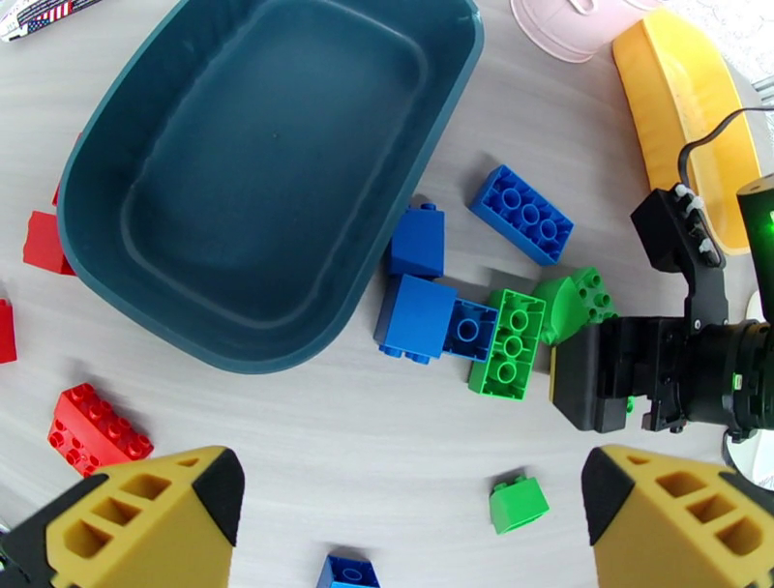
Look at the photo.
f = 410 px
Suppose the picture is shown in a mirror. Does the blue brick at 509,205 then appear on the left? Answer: yes
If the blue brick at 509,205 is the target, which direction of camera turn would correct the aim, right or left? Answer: right
